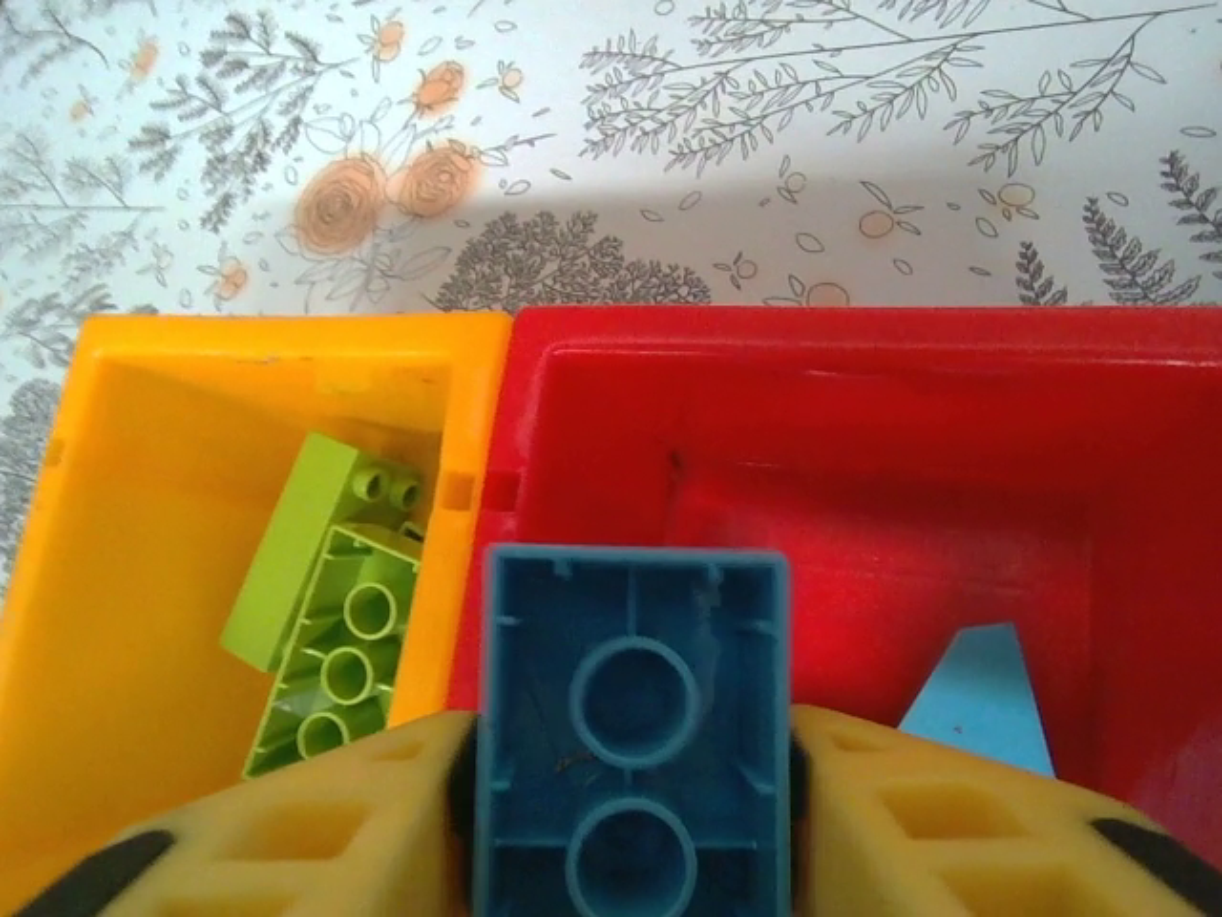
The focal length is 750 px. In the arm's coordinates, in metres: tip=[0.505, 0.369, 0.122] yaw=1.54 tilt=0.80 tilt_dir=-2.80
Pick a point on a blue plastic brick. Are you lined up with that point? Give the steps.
Blue plastic brick: pixel (634, 726)
Going straight down, the gripper lands at: (626, 742)
Gap right in the picture ~ 0.005 m
Gap up in the picture ~ 0.002 m
Picture right, in the arm's axes = (cos(yaw), sin(yaw)) = (cos(1.54), sin(1.54)) = (0.031, 1.000)
Picture up, in the arm's axes = (-sin(yaw), cos(yaw)) = (-1.000, 0.031)
Move = gap right * picture right + gap up * picture up = 0.005 * (0.031, 1.000) + 0.002 * (-1.000, 0.031) = (-0.002, 0.005) m
Goal = tip + move = (0.505, 0.369) + (-0.002, 0.005) = (0.503, 0.374) m
Length of the move = sqrt((-0.002)**2 + 0.005**2) = 0.005 m
Lined up (within 0.02 m)? 0.005 < 0.02, so yes
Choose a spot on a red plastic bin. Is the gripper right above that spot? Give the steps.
Red plastic bin: pixel (951, 469)
Going straight down, the gripper lands at: (626, 742)
Gap right in the picture ~ 0.048 m
Gap up in the picture ~ 0.051 m
Picture right, in the arm's axes = (cos(yaw), sin(yaw)) = (cos(1.54), sin(1.54)) = (0.031, 1.000)
Picture up, in the arm's axes = (-sin(yaw), cos(yaw)) = (-1.000, 0.031)
Move = gap right * picture right + gap up * picture up = 0.048 * (0.031, 1.000) + 0.051 * (-1.000, 0.031) = (-0.050, 0.050) m
Goal = tip + move = (0.505, 0.369) + (-0.050, 0.050) = (0.455, 0.419) m
Length of the move = sqrt((-0.050)**2 + 0.050**2) = 0.071 m
Lined up (within 0.02 m)? 0.071 >= 0.02, so no
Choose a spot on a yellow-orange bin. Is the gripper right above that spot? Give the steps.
Yellow-orange bin: pixel (128, 715)
Going straight down, the gripper lands at: (626, 742)
Gap right in the picture ~ -0.146 m
Gap up in the picture ~ 0.002 m
Picture right, in the arm's axes = (cos(yaw), sin(yaw)) = (cos(1.54), sin(1.54)) = (0.031, 1.000)
Picture up, in the arm's axes = (-sin(yaw), cos(yaw)) = (-1.000, 0.031)
Move = gap right * picture right + gap up * picture up = -0.146 * (0.031, 1.000) + 0.002 * (-1.000, 0.031) = (-0.007, -0.146) m
Goal = tip + move = (0.505, 0.369) + (-0.007, -0.146) = (0.498, 0.223) m
Length of the move = sqrt((-0.007)**2 + (-0.146)**2) = 0.146 m
Lined up (within 0.02 m)? 0.146 >= 0.02, so no
